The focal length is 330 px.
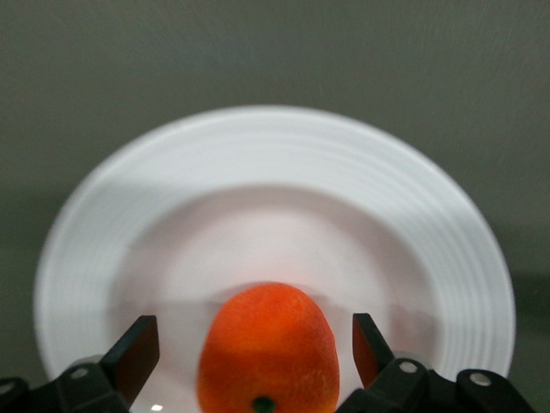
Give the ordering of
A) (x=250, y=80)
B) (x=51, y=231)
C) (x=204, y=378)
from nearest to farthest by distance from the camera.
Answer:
(x=204, y=378), (x=250, y=80), (x=51, y=231)

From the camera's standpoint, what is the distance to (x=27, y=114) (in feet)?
0.549

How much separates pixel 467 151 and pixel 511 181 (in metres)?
0.027

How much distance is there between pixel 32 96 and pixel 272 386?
0.177 meters

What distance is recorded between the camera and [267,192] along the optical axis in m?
0.150

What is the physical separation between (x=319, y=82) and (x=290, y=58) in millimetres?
17

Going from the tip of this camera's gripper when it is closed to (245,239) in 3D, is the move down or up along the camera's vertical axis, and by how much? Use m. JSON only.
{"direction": "up", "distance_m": 0.048}

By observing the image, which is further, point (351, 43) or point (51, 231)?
point (51, 231)

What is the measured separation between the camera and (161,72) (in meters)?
0.158

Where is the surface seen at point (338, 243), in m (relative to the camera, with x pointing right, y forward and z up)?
(0.030, 0.163, -0.016)

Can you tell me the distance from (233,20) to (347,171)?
0.284 ft

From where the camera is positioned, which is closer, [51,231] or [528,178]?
[528,178]

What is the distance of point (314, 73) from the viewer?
155mm

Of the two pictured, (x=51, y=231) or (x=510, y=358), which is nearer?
(x=510, y=358)

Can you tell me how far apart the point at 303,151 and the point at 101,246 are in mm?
102

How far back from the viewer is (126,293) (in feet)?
0.547

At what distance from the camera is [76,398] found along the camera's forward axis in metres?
0.091

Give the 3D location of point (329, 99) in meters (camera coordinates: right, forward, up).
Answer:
(0.025, 0.157, 0.052)

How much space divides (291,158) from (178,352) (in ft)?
0.412

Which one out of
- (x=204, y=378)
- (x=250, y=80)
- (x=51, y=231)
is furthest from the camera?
(x=51, y=231)

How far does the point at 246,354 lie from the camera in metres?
0.130

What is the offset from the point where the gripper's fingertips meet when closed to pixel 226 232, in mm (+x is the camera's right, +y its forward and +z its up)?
(-15, 2, 51)

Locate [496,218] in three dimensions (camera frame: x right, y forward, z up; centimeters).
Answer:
(11.1, 16.8, -0.4)

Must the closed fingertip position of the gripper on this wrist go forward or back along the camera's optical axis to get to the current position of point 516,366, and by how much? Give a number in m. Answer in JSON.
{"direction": "forward", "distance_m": 0.026}

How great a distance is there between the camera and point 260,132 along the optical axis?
0.136 m

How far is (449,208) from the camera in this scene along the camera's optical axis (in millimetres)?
139

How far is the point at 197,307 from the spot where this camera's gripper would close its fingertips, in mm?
37
